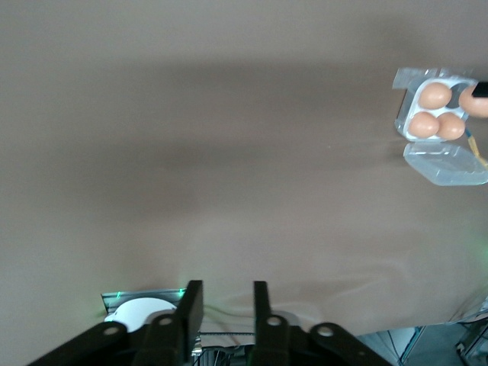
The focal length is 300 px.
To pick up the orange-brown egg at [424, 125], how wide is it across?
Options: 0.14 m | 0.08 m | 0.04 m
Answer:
0.04 m
